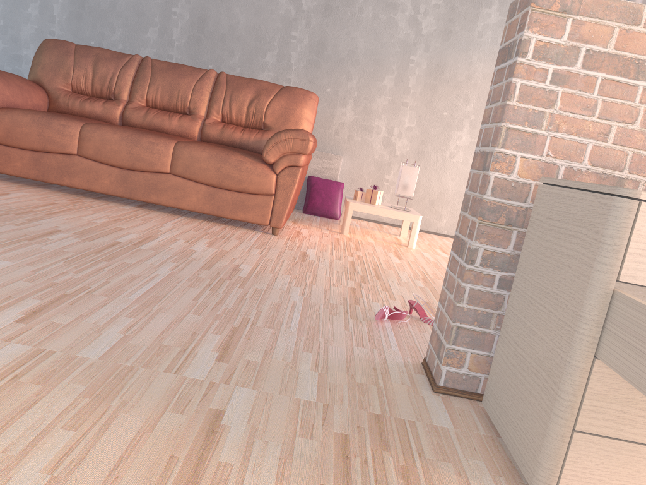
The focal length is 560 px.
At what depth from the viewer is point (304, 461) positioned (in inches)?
41.4

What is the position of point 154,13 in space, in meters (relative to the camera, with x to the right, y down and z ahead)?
(-1.46, -1.98, 4.85)

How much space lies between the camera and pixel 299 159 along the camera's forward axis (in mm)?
3299

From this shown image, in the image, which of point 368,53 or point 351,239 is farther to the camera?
point 368,53

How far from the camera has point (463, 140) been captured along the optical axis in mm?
4973

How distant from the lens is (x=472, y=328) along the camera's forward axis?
4.84ft

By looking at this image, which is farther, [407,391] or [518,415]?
[407,391]

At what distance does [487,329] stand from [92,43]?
4651mm

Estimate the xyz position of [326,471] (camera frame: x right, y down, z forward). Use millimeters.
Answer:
(6, 423, 1035)

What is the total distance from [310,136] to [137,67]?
5.21 feet

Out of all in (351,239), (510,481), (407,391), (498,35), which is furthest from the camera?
(498,35)

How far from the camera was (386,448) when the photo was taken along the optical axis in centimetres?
116

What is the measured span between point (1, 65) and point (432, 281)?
14.2 feet

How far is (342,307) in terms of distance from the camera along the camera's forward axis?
6.99 feet

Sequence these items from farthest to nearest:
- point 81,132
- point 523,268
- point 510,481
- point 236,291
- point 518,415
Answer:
point 81,132 → point 236,291 → point 523,268 → point 518,415 → point 510,481

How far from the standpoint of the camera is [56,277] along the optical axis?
1.82m

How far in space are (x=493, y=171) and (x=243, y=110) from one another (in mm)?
2836

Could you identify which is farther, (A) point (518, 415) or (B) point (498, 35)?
(B) point (498, 35)

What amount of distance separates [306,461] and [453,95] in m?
4.38

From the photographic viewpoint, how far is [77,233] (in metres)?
2.47

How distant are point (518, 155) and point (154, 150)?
2429 mm

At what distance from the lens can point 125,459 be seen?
95cm

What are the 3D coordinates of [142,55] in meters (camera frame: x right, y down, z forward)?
(-1.58, -1.64, 4.91)
